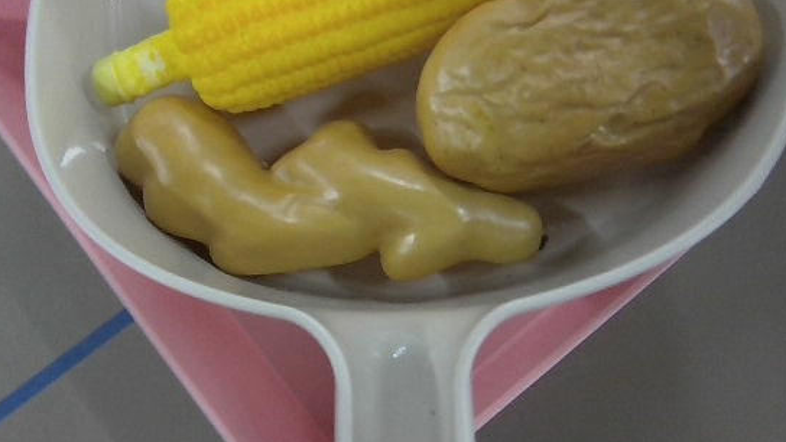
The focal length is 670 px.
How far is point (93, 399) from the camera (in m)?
0.387
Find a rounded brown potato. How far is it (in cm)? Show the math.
Pixel: (596, 71)
Edge pixels: (417, 114), (760, 31)
Size in the image = sqrt((760 - 417)^2 + (114 - 31)^2) = 353 px
Actual size ≈ 8.5 cm
Depth = focal length * actual size / size in the image = 670 * 8.5 / 353 = 16.1 cm
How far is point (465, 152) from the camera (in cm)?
15.9
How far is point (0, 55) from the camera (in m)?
0.378
